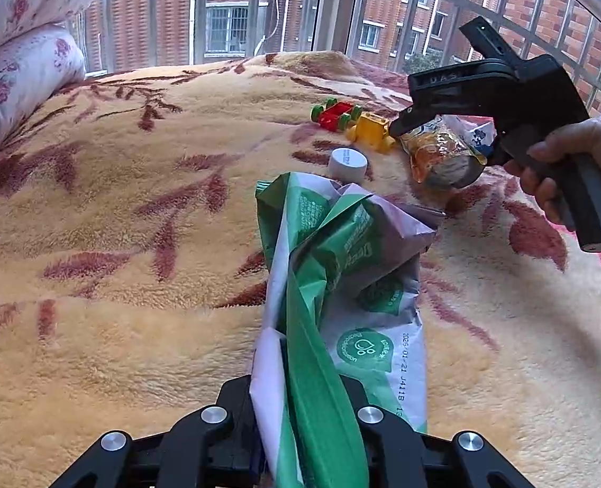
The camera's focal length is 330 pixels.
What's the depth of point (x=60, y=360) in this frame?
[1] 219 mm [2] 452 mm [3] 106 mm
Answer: 3
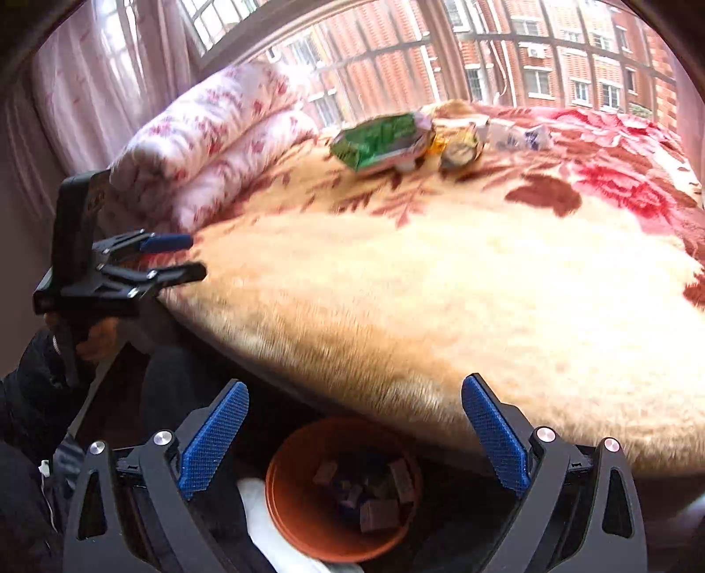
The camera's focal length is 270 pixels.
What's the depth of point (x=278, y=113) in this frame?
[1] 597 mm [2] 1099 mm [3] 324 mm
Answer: 1
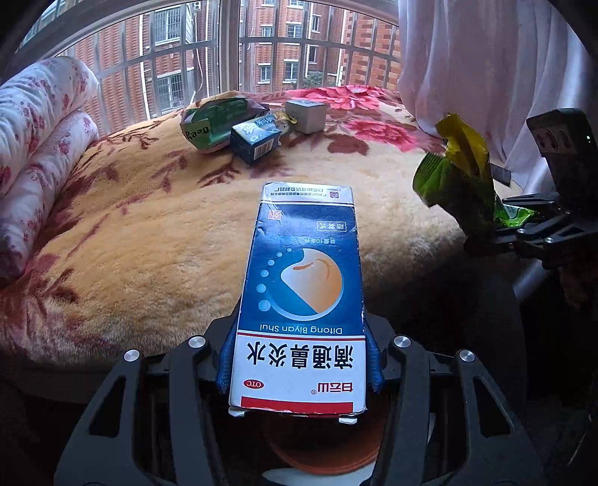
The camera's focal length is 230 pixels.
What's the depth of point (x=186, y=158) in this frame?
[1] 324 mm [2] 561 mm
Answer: 1
